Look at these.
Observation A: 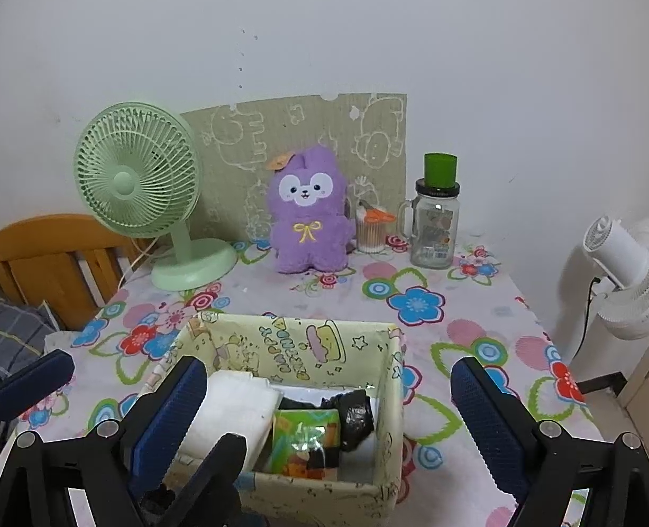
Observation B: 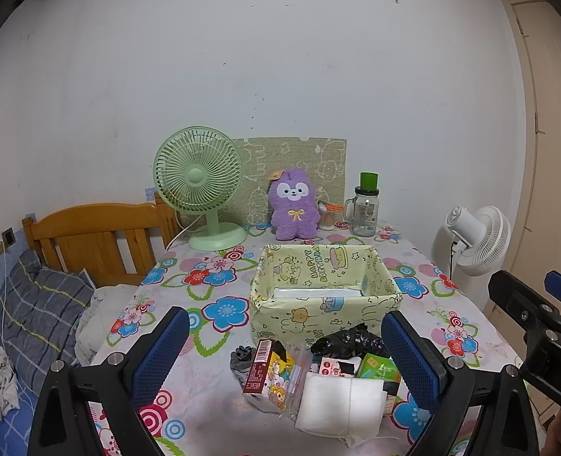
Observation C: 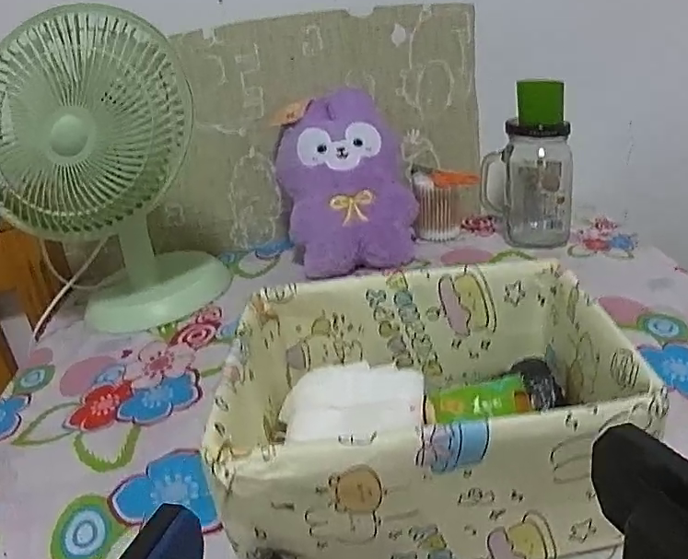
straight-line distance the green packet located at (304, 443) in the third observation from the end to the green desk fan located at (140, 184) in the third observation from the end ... 0.378 m.
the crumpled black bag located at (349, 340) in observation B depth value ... 0.265 m.
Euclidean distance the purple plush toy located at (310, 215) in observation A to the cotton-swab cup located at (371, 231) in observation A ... 0.116 m.
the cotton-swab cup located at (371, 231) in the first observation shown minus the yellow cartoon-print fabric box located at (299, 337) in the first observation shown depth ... 0.278 m.
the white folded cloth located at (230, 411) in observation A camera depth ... 0.238 m.
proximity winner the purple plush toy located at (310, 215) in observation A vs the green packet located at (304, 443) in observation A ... The green packet.
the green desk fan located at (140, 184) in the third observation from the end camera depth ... 0.386 m.
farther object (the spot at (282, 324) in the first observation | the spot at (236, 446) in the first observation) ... The spot at (282, 324) in the first observation.
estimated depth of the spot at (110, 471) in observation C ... 0.348 m.
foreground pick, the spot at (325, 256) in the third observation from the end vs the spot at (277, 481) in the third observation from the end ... The spot at (277, 481) in the third observation from the end.
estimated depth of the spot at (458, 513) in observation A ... 0.190 m.
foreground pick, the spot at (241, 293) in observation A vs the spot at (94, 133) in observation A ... The spot at (94, 133) in observation A.
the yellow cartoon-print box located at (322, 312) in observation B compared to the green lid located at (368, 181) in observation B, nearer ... The yellow cartoon-print box.
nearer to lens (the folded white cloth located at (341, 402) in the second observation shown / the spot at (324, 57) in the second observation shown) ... The folded white cloth located at (341, 402) in the second observation shown.
